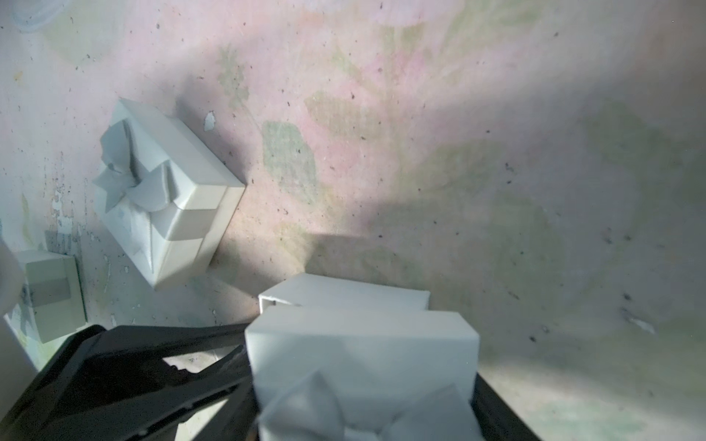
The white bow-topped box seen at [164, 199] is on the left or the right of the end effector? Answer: left
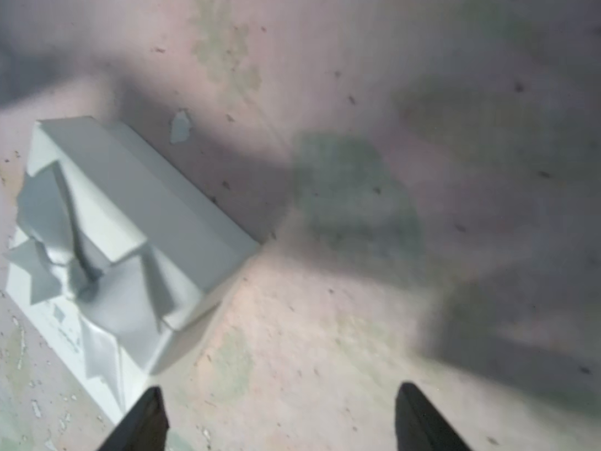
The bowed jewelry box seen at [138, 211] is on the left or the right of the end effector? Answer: left
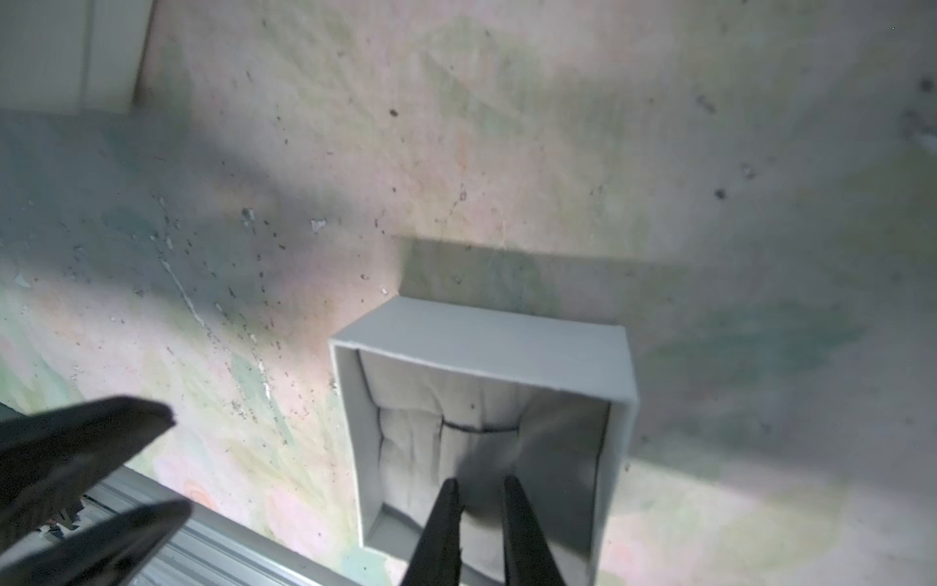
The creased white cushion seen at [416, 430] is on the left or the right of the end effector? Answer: left
